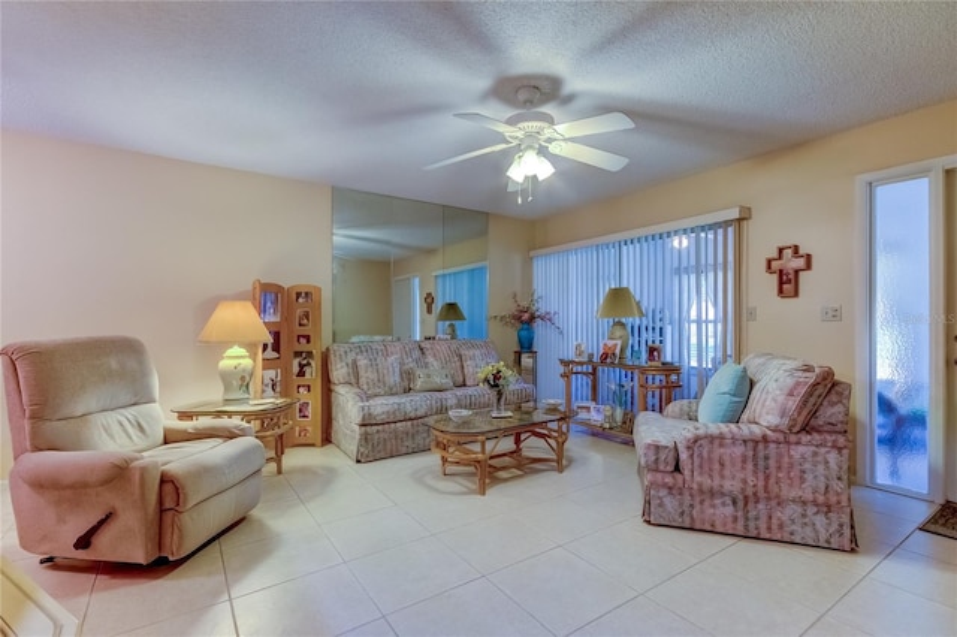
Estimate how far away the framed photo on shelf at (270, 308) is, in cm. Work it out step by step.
Opposite edges: (269, 291), (269, 322)
Real size ≈ 27.9 cm
Size in pixels = 322 − 291 = 31 px
Focal length ≈ 450 px
Distance = focal length × real size ÷ size in pixels = 450 × 27.9 ÷ 31 = 405.0 cm
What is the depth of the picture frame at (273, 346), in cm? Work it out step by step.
Opposite edges: (271, 329), (271, 359)
Real size ≈ 26.4 cm
Size in pixels = 359 − 329 = 30 px
Distance = focal length × real size ÷ size in pixels = 450 × 26.4 ÷ 30 = 396.0 cm
